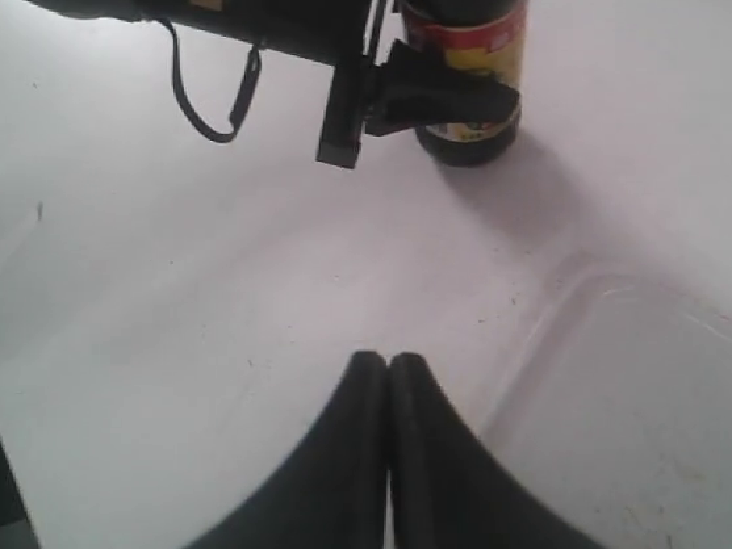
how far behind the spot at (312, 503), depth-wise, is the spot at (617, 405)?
approximately 25.7 centimetres
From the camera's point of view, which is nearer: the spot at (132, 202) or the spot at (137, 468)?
the spot at (137, 468)
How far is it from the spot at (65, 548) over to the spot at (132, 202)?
approximately 20.1 centimetres
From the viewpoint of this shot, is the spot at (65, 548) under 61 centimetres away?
yes
